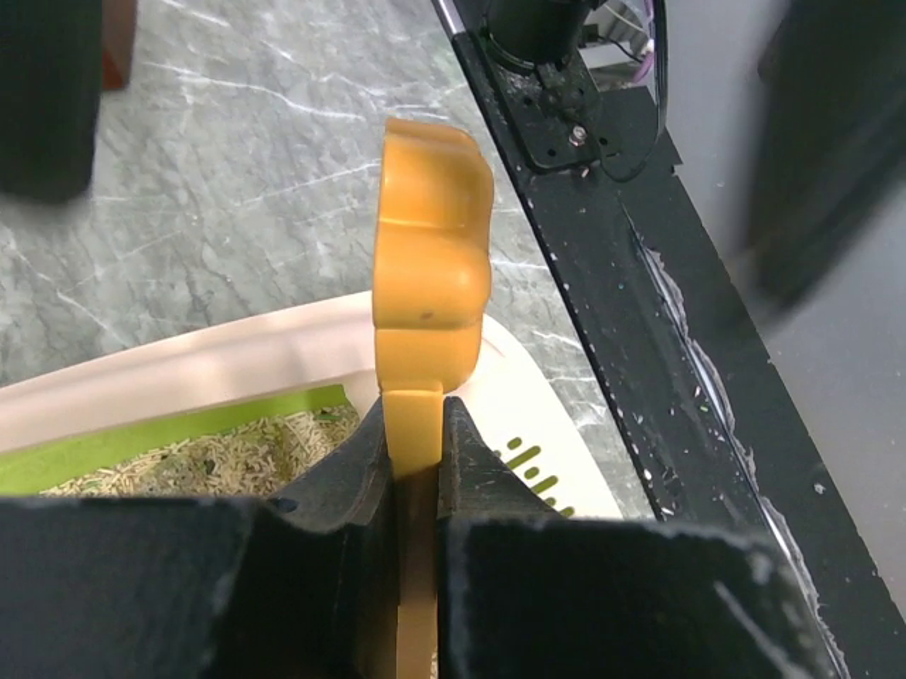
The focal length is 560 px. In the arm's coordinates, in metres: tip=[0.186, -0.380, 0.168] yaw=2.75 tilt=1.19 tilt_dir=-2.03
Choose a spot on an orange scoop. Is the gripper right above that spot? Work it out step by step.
Orange scoop: pixel (429, 269)
Spot straight below the gripper: (428, 408)
Offset right in the image ≈ -0.009 m
Offset up in the image ≈ 0.004 m
Image right, in the arm's axes = (cos(yaw), sin(yaw)) = (cos(2.75), sin(2.75)) = (-0.924, 0.382)
Image up, in the arm's axes = (-sin(yaw), cos(yaw)) = (-0.382, -0.924)
Move = offset right × image right + offset up × image up = -0.009 × (-0.924, 0.382) + 0.004 × (-0.382, -0.924) = (0.007, -0.007) m
Goal = tip + move = (0.186, -0.380) + (0.007, -0.007) = (0.193, -0.387) m
Length of the move = √(0.007² + (-0.007)²) = 0.010 m
Lined up (within 0.02 m)? 0.010 < 0.02, so yes
